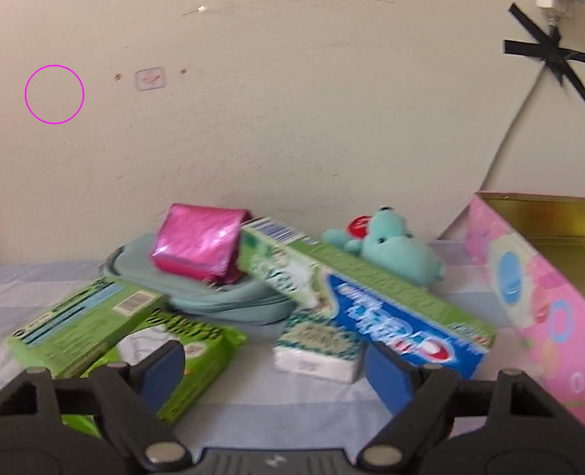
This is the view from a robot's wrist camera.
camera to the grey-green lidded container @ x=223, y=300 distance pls 11.5 inches
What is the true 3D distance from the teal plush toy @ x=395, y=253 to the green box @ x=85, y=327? 10.4 inches
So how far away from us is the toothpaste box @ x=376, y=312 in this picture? 9.3 inches
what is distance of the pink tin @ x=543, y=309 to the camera 8.8 inches
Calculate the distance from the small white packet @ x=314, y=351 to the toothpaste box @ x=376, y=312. 1.9 inches
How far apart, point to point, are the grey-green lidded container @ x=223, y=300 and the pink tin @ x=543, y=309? 9.9 inches
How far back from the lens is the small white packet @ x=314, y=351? 9.1 inches
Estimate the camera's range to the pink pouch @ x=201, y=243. 13.3 inches
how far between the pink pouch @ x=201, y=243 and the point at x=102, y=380 10.3 inches
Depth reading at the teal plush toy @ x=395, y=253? 12.1 inches
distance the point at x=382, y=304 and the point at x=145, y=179 12.4 inches
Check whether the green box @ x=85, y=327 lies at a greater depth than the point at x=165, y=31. No
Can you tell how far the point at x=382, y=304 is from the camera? 9.1 inches
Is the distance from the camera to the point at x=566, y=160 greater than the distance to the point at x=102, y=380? Yes
